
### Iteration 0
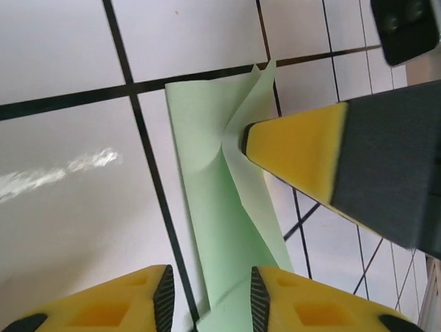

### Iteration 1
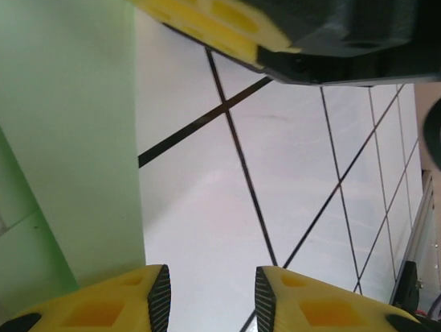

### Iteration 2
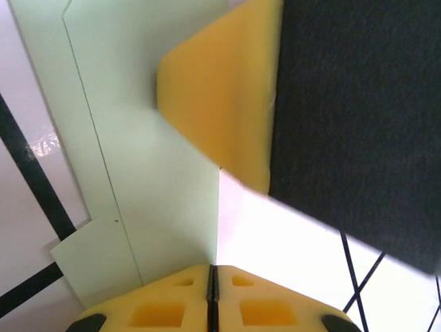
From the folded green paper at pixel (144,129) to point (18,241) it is 4 cm.
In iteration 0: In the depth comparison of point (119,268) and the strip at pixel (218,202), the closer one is point (119,268).
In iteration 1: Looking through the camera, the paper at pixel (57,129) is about 9 cm away.
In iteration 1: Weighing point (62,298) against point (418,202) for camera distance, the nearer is point (62,298).
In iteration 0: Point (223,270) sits 15 cm from the camera.
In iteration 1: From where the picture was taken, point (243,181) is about 15 cm away.
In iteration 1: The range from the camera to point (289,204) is 19 cm.
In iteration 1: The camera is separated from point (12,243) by 8 cm.
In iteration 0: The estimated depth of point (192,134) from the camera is 13 cm.
